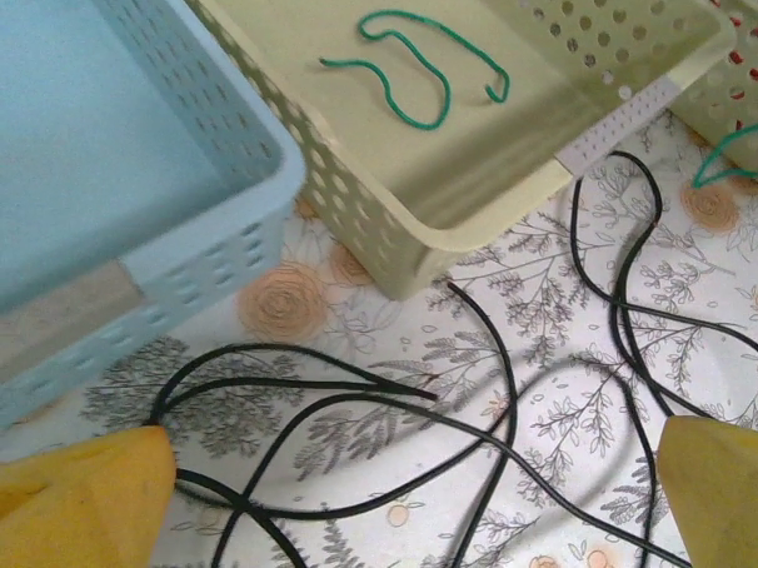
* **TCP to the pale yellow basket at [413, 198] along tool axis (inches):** 7.0
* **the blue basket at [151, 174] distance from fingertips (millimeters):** 205
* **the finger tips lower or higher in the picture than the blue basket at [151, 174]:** lower
